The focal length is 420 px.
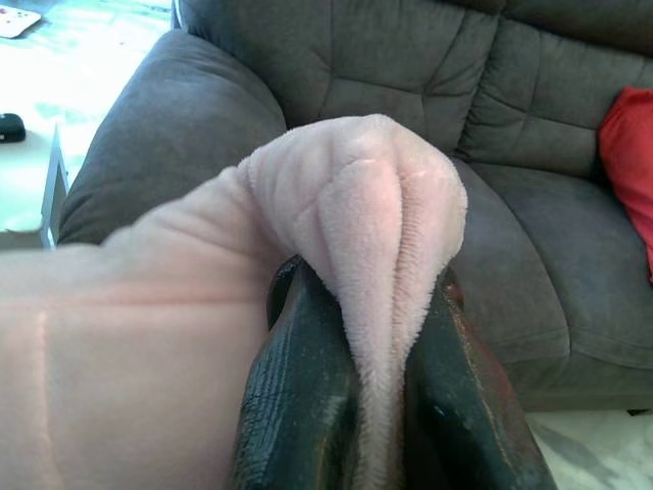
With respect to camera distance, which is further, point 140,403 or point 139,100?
point 139,100

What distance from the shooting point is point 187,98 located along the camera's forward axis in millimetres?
579

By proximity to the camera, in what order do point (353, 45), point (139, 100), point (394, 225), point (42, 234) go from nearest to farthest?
point (394, 225)
point (139, 100)
point (42, 234)
point (353, 45)

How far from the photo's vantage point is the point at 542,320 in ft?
2.277

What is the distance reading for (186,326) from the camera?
0.344 feet

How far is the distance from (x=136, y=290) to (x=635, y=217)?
3.624ft

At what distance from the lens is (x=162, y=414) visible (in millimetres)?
89

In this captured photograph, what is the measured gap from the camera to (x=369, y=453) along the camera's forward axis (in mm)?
59

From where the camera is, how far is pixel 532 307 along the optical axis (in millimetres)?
693

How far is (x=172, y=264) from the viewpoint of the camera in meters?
0.115

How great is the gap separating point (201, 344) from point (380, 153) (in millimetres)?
65

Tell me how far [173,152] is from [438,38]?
0.686m

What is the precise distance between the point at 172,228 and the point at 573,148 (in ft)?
3.917

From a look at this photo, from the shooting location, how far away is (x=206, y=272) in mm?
113

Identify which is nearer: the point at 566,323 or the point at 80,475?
the point at 80,475

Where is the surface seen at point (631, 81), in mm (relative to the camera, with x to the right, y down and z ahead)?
(770, -408, 1043)

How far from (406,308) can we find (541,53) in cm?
112.3

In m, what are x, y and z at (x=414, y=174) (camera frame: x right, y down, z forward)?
(0.015, -0.012, 0.071)

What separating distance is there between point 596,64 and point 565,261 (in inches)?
21.72

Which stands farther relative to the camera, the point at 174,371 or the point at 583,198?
the point at 583,198

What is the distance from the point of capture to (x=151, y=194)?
1.358 ft

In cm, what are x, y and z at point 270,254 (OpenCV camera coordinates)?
(-1.6, 0.3, 11.2)

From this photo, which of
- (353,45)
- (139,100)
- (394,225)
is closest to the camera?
(394,225)
